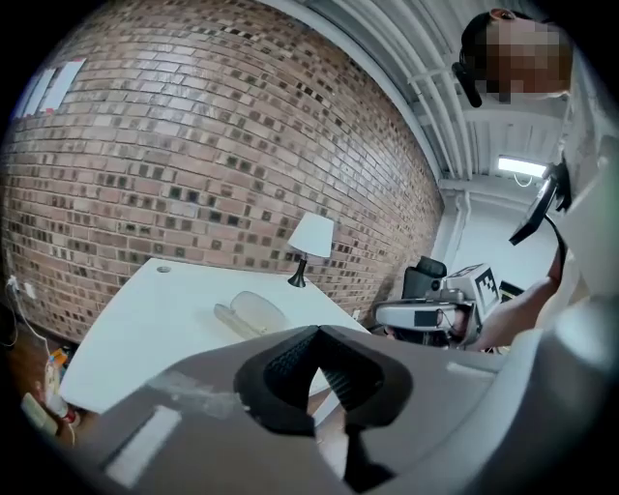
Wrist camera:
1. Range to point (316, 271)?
944 millimetres
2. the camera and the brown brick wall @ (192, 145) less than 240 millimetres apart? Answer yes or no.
No
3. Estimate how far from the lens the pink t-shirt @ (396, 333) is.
No pink t-shirt visible
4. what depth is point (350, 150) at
811 millimetres
